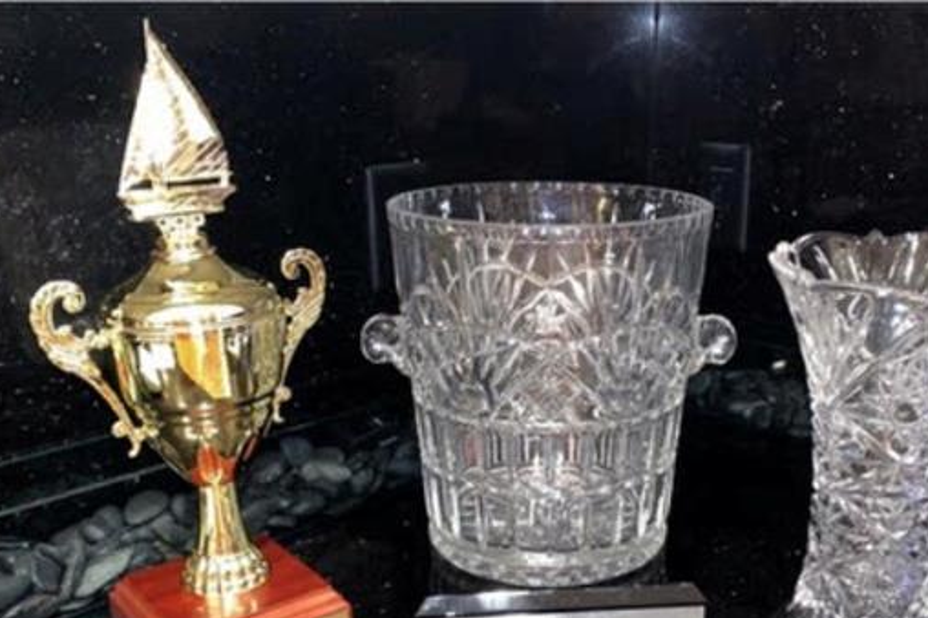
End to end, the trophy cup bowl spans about 0.154 meters.
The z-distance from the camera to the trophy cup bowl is 0.734 meters.
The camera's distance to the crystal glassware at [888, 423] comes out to 0.754 meters.
